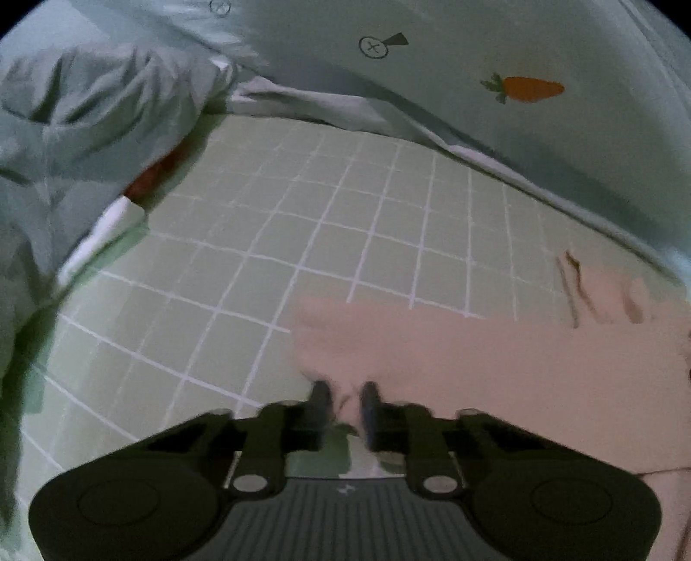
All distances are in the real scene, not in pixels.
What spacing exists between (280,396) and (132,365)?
0.095m

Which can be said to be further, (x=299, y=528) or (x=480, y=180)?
(x=480, y=180)

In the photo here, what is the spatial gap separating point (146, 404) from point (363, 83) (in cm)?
32.6

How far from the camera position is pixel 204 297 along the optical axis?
0.191 m

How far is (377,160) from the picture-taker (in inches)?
10.98

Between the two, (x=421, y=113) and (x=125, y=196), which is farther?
(x=421, y=113)

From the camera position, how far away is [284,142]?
0.288 metres

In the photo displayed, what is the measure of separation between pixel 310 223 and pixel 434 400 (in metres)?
0.149

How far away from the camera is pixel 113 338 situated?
0.559 feet

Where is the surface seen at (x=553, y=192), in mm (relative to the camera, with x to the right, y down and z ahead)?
(220, -128, 272)

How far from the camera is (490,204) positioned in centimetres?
26.1

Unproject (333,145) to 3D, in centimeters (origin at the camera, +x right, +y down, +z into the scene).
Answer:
(-1.1, -16.6, 28.8)

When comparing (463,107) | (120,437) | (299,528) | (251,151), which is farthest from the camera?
(251,151)

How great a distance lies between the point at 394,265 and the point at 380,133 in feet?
0.594

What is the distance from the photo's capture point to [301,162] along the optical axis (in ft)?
0.887

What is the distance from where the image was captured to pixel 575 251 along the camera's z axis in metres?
0.244

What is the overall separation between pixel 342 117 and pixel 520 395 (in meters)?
0.305

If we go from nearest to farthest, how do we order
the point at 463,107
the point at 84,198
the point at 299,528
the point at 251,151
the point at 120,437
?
1. the point at 299,528
2. the point at 120,437
3. the point at 84,198
4. the point at 463,107
5. the point at 251,151

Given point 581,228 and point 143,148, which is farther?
point 581,228

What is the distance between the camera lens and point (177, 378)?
0.163m

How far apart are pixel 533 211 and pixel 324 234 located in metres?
0.207

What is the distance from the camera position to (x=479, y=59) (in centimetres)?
18.6

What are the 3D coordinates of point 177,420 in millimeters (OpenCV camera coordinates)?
(-90, 58, 151)
